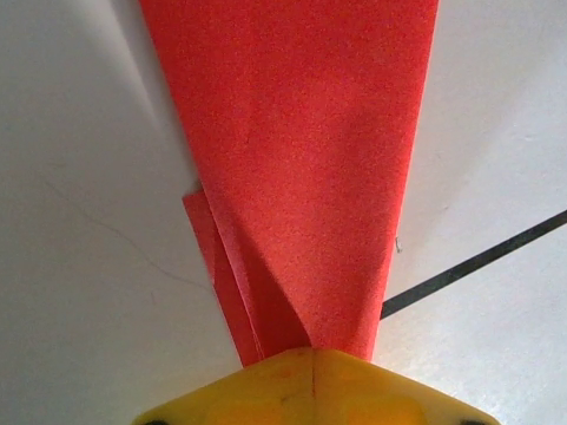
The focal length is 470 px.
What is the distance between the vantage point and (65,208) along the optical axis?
69 millimetres

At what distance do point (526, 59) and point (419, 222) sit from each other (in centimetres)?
4.5

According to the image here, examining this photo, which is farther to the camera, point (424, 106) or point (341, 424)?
point (424, 106)

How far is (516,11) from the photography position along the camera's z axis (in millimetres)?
98

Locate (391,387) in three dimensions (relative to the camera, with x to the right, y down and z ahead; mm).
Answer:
(17, 28, 74)

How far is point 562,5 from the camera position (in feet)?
0.341

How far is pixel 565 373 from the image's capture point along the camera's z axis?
0.142m

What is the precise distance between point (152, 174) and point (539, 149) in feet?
0.304

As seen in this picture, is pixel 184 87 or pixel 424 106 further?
pixel 424 106

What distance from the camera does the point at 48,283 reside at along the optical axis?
0.070 m

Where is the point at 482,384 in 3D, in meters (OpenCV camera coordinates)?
(0.054, 0.046, 0.124)

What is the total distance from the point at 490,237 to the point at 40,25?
10.1 cm

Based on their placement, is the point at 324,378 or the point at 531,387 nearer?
the point at 324,378

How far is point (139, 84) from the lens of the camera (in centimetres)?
6.9

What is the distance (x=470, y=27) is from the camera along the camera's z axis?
0.307 feet

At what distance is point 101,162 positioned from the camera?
6.9 centimetres

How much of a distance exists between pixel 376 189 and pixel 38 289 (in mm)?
58

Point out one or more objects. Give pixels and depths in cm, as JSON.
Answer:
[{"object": "paper", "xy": [302, 92], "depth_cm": 7.5}]
